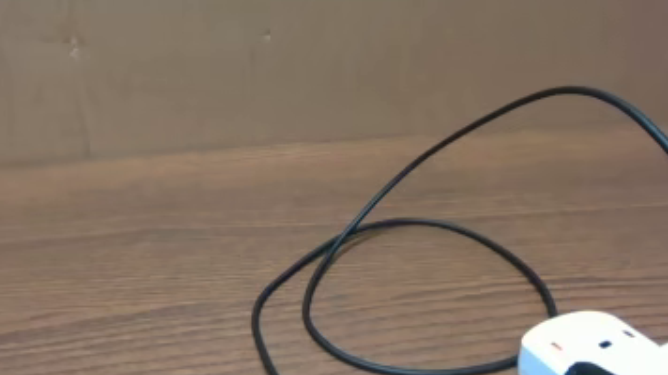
the point at (8,270) camera distance	445 millimeters
the point at (179,270)-the point at (565,34) closer to camera	The point at (179,270)
the point at (653,105) vs the point at (400,252) nearer	The point at (400,252)
distance the point at (8,270) to the point at (224,139)	266 millimeters
measured distance the point at (578,72) to the point at (565,34)	45 millimeters
depth reading for the point at (578,72)	664 millimeters
